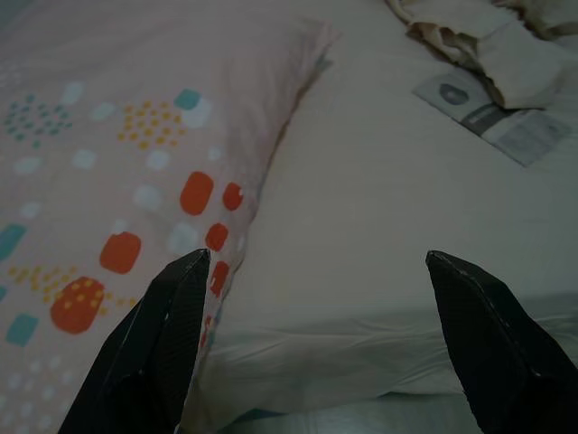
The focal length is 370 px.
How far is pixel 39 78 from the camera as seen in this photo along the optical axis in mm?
354

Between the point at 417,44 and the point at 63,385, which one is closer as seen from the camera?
the point at 63,385

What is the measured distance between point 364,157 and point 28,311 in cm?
40.3

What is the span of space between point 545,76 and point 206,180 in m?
0.552

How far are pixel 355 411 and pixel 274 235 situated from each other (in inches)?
19.93

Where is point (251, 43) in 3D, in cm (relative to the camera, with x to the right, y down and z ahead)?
(-4.1, -19.4, 41.9)

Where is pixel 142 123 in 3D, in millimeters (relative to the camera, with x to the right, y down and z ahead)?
(-130, -82, 331)

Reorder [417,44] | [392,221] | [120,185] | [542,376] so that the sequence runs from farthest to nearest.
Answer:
1. [417,44]
2. [392,221]
3. [120,185]
4. [542,376]

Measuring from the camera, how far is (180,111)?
0.344m

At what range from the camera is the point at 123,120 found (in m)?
0.330

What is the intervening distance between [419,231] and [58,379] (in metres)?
0.376

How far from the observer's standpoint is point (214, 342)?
1.186ft

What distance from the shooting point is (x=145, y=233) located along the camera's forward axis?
290 mm

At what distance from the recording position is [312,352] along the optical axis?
0.394m

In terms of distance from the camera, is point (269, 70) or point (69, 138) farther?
point (269, 70)

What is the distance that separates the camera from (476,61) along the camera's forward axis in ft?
2.008

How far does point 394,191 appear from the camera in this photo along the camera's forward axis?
0.475 m

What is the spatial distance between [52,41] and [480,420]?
1.566 ft

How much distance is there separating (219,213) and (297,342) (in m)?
0.157

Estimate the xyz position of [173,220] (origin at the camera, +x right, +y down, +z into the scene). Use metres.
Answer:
(-0.093, 0.004, 0.304)

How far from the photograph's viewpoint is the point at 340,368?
17.22 inches

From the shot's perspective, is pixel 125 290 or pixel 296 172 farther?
pixel 296 172

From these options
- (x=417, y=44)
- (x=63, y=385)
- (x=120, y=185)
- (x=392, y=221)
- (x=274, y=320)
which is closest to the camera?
(x=63, y=385)
